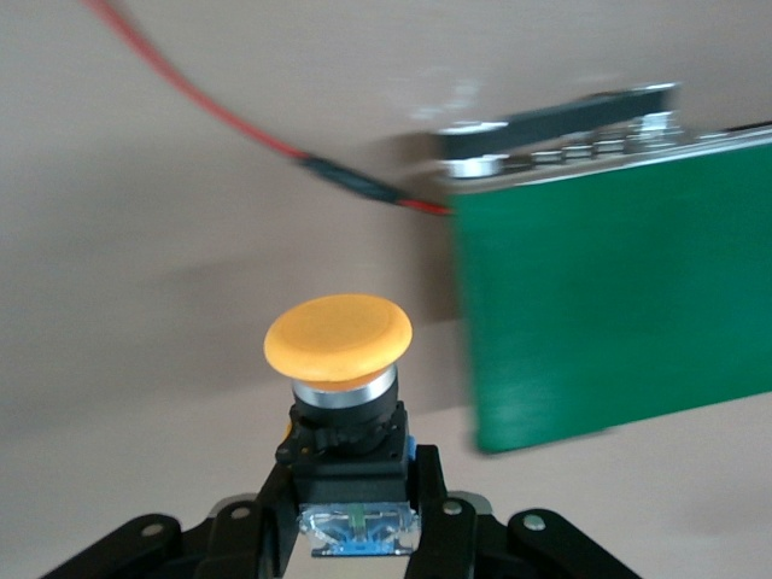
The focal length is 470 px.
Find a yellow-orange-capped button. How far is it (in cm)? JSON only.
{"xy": [333, 343], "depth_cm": 12.3}
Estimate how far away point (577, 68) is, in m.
0.248
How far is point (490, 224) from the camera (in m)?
0.204
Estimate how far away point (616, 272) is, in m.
0.223
